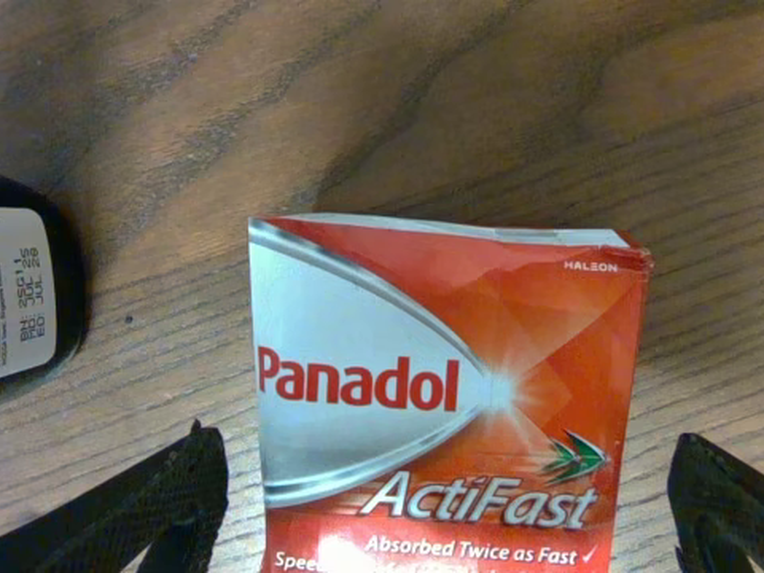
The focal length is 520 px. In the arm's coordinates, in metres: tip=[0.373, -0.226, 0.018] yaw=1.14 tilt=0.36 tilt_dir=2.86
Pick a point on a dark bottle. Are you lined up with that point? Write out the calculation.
Dark bottle: pixel (11, 249)
Spot straight below the gripper: (446, 473)
Error right in the picture ≈ -0.093 m
Error up in the picture ≈ 0.041 m
Picture right, in the arm's axes = (cos(yaw), sin(yaw)) = (cos(1.14), sin(1.14)) = (0.418, 0.909)
Picture up, in the arm's axes = (-sin(yaw), cos(yaw)) = (-0.909, 0.418)
Move = error right × picture right + error up × picture up = -0.093 × (0.418, 0.909) + 0.041 × (-0.909, 0.418) = (-0.076, -0.067) m
New position = tip + move = (0.373, -0.226) + (-0.076, -0.067) = (0.297, -0.293) m
Distance to move = √((-0.076)² + (-0.067)²) = 0.101 m
Lined up (within 0.02 m)? 0.101 ≥ 0.02, so no
